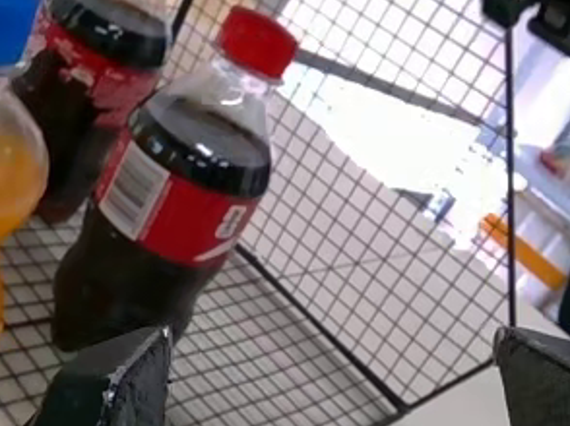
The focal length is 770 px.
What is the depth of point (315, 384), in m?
0.398
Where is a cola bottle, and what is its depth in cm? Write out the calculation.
Pixel: (183, 182)
Edge pixels: (113, 157), (247, 224)
Size in the image = sqrt((247 - 113)^2 + (224 - 157)^2) = 150 px
Actual size ≈ 5.6 cm
Distance from the camera = focal length * actual size / size in the image = 770 * 5.6 / 150 = 28.7 cm
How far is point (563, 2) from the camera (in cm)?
25.1
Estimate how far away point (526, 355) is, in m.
0.096
